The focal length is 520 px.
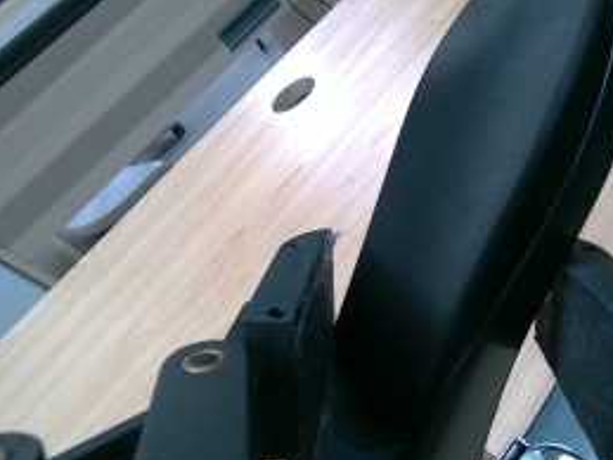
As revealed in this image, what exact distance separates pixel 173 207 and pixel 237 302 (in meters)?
0.176

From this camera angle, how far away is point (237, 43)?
5.136 ft

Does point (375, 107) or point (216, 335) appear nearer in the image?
point (216, 335)

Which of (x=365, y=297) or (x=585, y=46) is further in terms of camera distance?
(x=365, y=297)

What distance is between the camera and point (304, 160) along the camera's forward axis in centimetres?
42.2

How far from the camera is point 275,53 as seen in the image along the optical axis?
226.2 centimetres

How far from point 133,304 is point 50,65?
1.121 m

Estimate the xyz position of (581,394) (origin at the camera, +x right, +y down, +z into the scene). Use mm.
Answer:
(44, 26, 75)

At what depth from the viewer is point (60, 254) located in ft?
5.676

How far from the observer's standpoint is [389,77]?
0.429 m

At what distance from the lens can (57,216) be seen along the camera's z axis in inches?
57.28

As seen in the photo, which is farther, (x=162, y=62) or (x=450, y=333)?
(x=162, y=62)

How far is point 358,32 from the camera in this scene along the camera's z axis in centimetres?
51.8

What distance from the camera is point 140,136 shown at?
1513 millimetres

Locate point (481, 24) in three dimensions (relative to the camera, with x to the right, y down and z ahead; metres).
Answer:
(0.028, -0.033, 0.079)

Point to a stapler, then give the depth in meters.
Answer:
(498, 186), 0.072 meters

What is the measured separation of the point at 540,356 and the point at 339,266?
0.454ft

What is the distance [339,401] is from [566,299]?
4.2 centimetres
